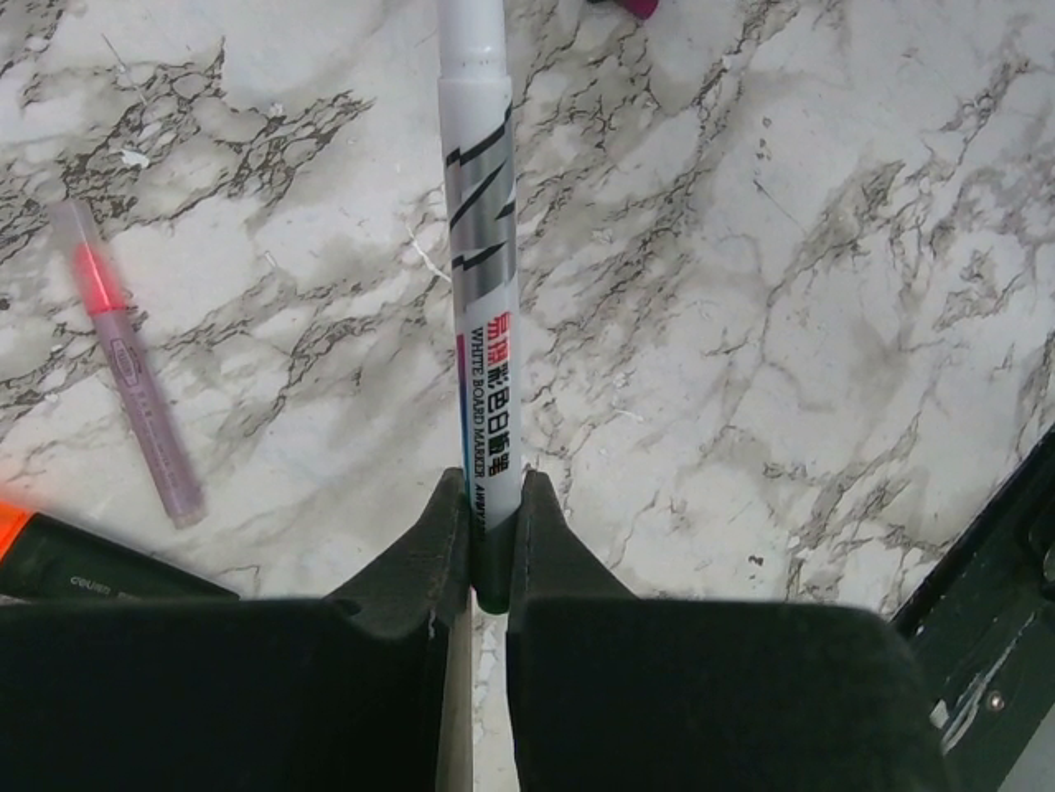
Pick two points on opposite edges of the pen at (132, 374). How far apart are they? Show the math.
True size: about 12.1 cm
Opposite edges: (65, 202), (191, 523)
Size in the image = sqrt((191 - 65)^2 + (523 - 202)^2) = 345 px
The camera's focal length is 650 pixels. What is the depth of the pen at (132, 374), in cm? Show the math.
Depth = focal length * true size / size in the image = 650 * 12.1 / 345 = 22.8 cm
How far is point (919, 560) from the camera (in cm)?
38.1
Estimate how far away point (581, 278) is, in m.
0.302
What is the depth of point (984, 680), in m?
0.397
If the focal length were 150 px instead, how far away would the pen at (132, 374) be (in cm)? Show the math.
Depth = focal length * true size / size in the image = 150 * 12.1 / 345 = 5.3 cm
